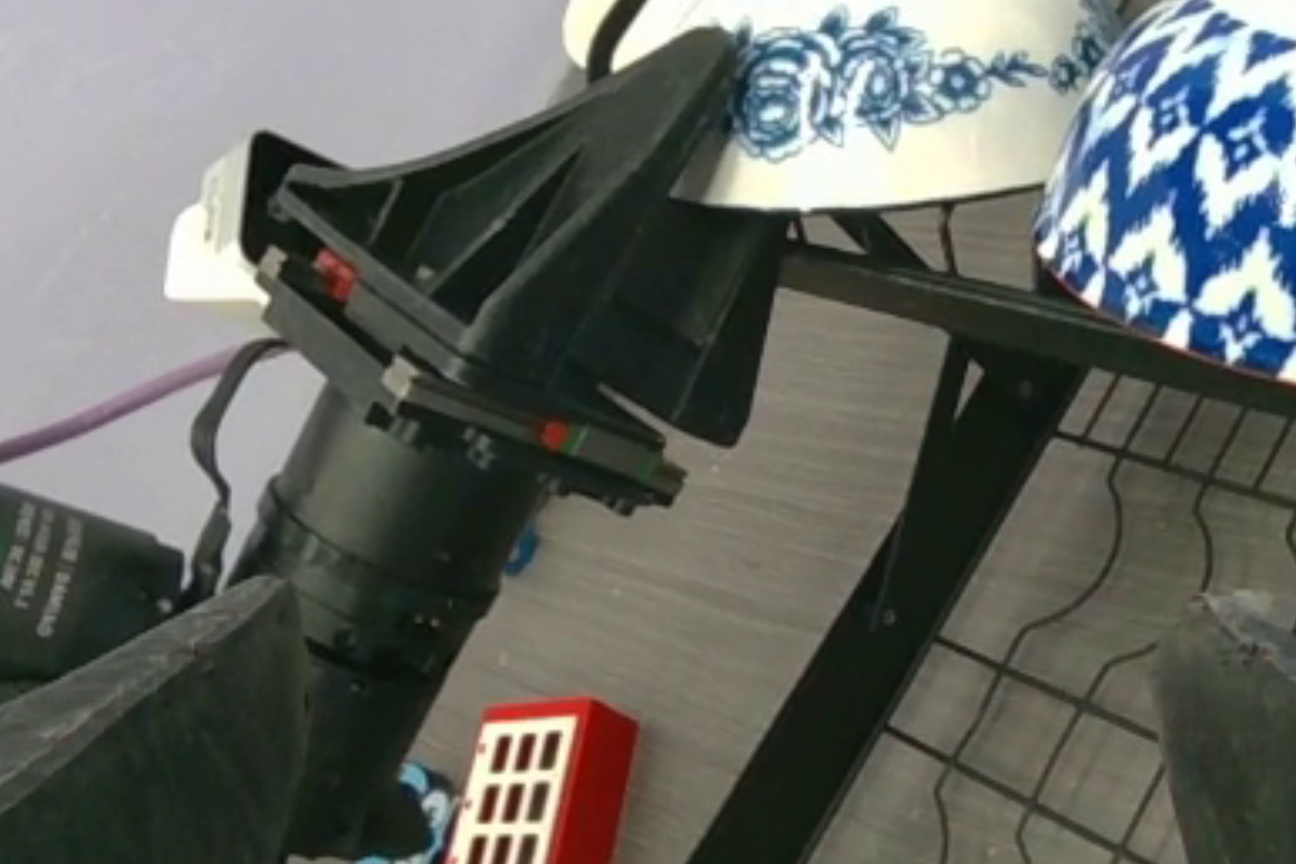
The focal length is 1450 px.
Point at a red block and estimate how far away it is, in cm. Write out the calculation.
Pixel: (530, 838)
Endpoints: (461, 810), (615, 843)
Size in the image = √((615 − 461)² + (843 − 810)²) = 157 px
Real size ≈ 6.8 cm
Distance = focal length × real size / size in the image = 1450 × 6.8 / 157 = 62.8 cm
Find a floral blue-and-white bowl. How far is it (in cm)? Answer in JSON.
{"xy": [915, 25], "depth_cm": 28.7}
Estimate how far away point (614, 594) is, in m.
0.674
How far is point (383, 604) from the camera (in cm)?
31.8
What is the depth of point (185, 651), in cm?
12.0
